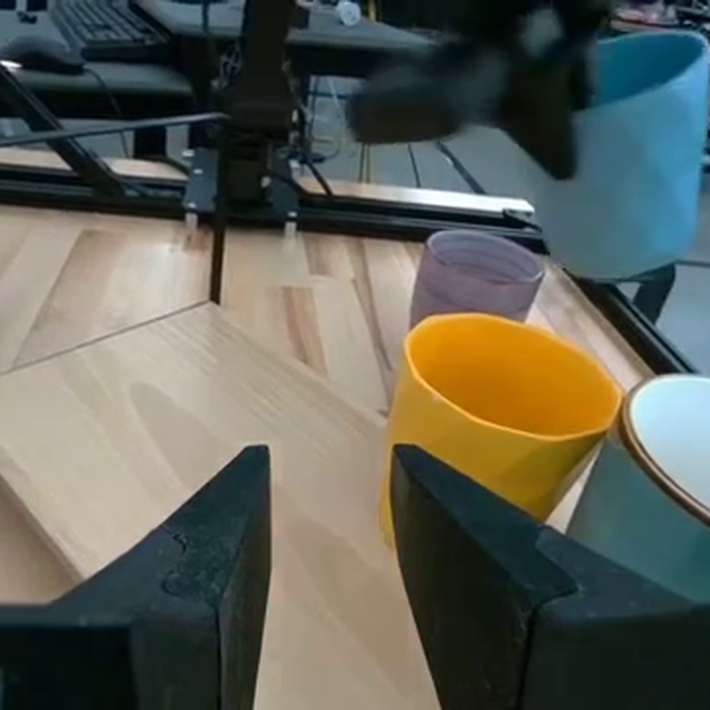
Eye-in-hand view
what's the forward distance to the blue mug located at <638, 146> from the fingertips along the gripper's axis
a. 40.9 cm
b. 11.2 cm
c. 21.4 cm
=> c.
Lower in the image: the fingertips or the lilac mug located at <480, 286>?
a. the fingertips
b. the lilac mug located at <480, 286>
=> a.
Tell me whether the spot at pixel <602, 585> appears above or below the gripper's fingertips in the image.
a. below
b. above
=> a.
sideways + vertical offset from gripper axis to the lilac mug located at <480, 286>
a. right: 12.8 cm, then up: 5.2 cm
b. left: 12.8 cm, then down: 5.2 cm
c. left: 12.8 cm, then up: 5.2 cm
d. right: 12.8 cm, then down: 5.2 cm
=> d.
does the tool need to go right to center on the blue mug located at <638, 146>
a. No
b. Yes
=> b.
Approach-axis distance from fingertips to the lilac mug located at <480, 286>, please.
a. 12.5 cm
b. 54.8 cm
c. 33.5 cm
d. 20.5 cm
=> c.
